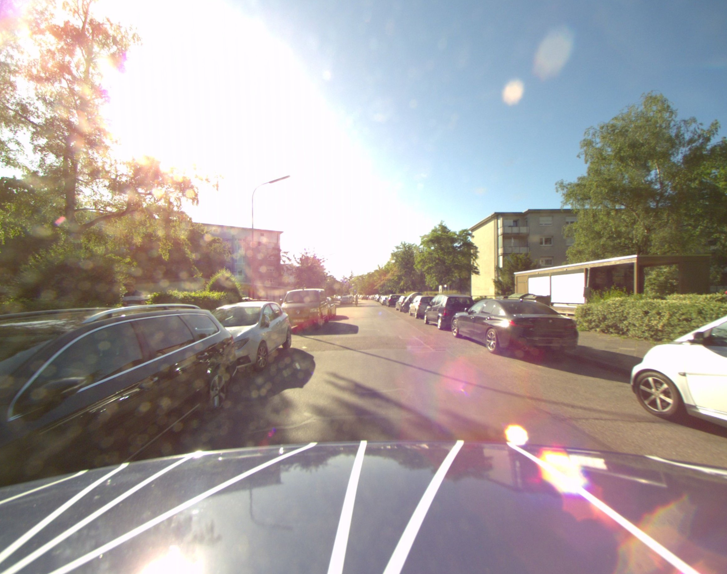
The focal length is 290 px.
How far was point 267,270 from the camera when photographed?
64530 millimetres

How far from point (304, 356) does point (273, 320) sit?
1.34 meters

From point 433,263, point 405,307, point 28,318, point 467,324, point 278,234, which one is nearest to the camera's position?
point 28,318

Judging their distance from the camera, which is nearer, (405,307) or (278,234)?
(405,307)

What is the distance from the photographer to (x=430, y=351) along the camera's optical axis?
8216 mm

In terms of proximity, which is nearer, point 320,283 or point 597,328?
point 597,328

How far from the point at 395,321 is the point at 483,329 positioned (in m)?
9.47

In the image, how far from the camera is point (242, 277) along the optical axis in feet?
203

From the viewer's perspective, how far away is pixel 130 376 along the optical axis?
2.49 m

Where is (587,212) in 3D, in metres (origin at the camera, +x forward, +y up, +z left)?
(24.42, 6.24, -18.94)

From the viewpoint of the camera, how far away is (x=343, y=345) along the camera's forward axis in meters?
9.24

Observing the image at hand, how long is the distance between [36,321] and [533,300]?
16875 mm

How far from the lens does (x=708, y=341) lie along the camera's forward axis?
306 centimetres

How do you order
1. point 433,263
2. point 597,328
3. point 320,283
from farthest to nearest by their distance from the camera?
point 320,283 > point 433,263 > point 597,328

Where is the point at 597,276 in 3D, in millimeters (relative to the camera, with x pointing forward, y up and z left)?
(20160, 701, -16526)

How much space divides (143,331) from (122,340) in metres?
0.40

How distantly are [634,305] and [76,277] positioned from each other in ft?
53.8

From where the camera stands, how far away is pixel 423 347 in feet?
29.2

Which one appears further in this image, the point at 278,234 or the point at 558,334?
the point at 278,234

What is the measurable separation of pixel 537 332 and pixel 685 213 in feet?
71.8

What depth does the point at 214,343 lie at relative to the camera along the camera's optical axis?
412 cm

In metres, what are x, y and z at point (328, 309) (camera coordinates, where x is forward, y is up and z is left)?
(16.53, -1.33, 2.02)

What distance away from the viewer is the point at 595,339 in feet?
30.7
